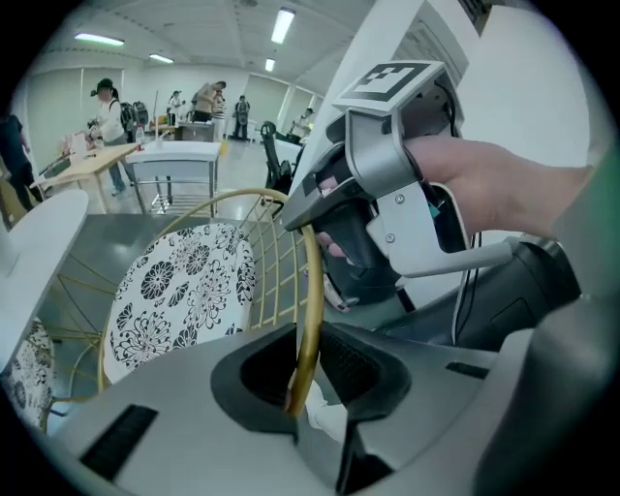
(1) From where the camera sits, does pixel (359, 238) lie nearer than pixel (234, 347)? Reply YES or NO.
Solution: NO.
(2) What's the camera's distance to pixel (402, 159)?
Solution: Around 0.083 m.
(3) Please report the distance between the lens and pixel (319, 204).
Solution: Around 0.130 m.
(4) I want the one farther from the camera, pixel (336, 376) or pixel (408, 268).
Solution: Pixel (408, 268).
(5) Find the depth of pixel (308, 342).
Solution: Around 0.081 m.
